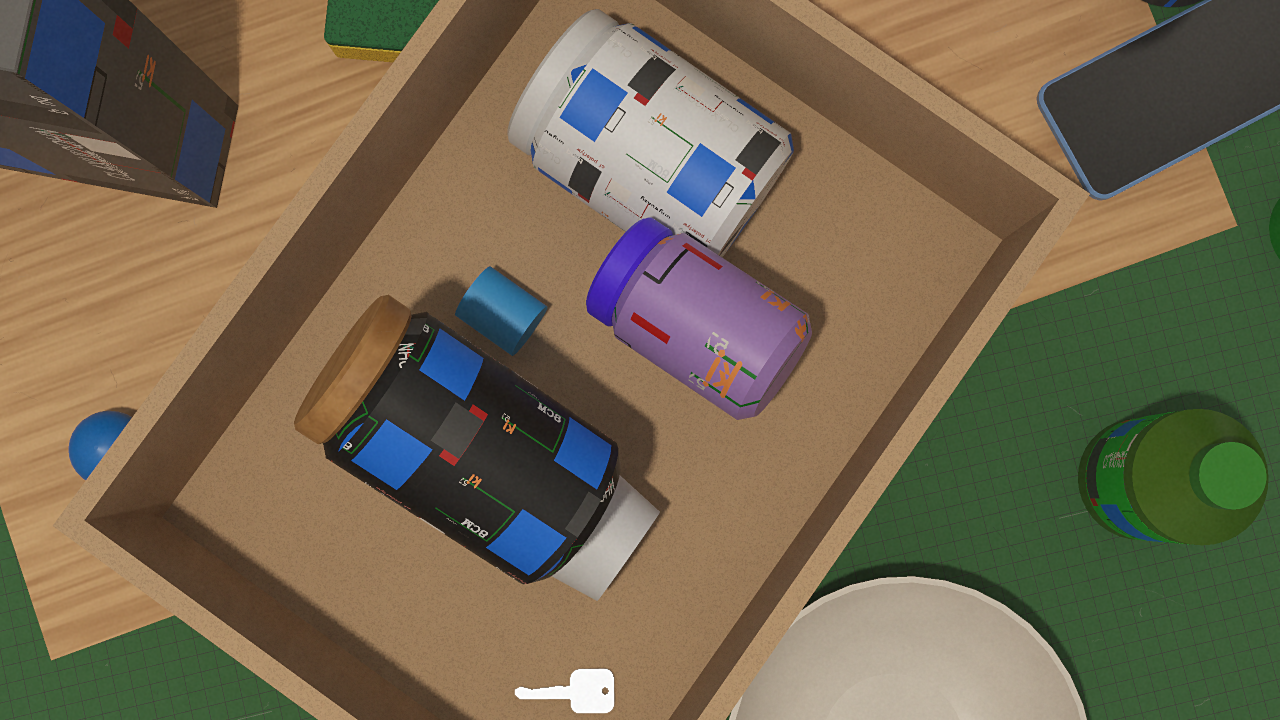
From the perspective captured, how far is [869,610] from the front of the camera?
81.1 cm

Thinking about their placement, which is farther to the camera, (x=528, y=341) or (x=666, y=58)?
(x=528, y=341)

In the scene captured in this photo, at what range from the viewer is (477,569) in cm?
83.7

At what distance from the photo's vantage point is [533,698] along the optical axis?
0.828 meters

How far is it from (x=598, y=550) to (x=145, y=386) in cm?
26.8

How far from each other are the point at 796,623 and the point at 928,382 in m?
0.142

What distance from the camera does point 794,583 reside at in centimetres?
71.9

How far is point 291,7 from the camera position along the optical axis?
0.866 meters

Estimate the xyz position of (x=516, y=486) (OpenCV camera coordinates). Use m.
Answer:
(-0.053, 0.054, 0.683)

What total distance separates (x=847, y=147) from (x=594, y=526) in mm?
278

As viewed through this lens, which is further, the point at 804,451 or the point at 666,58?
the point at 804,451

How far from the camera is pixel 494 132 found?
2.811 feet

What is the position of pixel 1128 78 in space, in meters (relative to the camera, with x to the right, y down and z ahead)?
(0.263, -0.151, 0.853)

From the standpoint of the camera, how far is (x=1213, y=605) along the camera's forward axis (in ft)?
2.746

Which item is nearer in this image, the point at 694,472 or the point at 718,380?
the point at 718,380

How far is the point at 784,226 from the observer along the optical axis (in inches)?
33.53

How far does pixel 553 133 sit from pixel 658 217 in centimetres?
6.6
